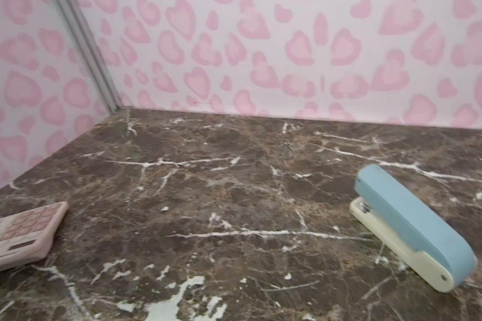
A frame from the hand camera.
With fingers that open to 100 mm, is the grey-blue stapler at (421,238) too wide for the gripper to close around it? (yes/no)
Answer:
no
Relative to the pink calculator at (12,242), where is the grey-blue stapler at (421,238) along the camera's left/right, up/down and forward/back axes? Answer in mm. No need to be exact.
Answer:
513 right, 27 up, 106 back
